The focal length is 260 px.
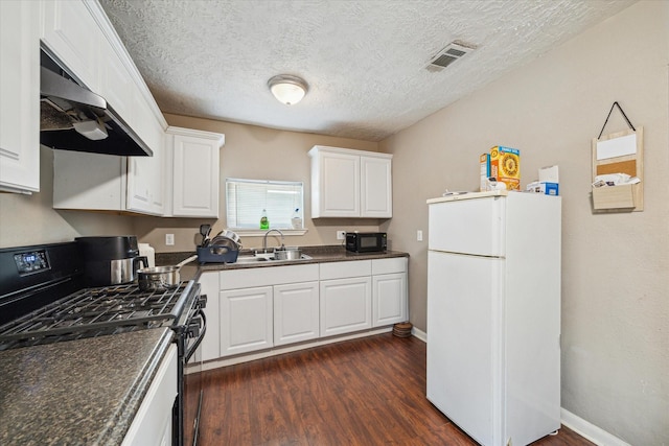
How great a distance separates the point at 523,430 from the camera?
145 centimetres

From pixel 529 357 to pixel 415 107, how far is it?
2.28 metres

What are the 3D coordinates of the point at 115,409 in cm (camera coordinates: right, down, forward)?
(-43, 37, 51)

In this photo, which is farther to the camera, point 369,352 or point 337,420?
point 369,352

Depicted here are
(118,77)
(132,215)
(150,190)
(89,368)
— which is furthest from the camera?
(132,215)

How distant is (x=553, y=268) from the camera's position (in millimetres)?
1601

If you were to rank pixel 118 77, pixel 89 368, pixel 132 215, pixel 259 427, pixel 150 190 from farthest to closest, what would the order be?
pixel 132 215 → pixel 150 190 → pixel 259 427 → pixel 118 77 → pixel 89 368

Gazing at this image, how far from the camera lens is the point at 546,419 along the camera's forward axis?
153 centimetres

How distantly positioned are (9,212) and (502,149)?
256cm

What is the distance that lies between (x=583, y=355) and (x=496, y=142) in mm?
1583

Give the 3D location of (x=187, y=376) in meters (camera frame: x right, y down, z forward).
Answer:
(-0.70, 0.73, 1.24)

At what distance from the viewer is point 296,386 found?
6.62 feet

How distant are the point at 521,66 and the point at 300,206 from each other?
8.11 feet

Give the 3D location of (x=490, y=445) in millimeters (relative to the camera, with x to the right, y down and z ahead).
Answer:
(853, 1215, 1423)

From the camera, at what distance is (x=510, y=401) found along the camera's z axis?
141 cm

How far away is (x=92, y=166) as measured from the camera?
1515 millimetres

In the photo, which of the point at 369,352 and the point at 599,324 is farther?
the point at 369,352

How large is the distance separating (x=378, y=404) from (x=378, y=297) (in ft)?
3.95

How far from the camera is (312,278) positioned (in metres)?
2.61

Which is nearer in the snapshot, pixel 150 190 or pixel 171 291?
pixel 171 291

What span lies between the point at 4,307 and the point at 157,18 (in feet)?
5.22

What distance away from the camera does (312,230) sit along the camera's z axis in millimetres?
3371

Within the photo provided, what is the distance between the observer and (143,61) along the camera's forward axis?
1.87 meters
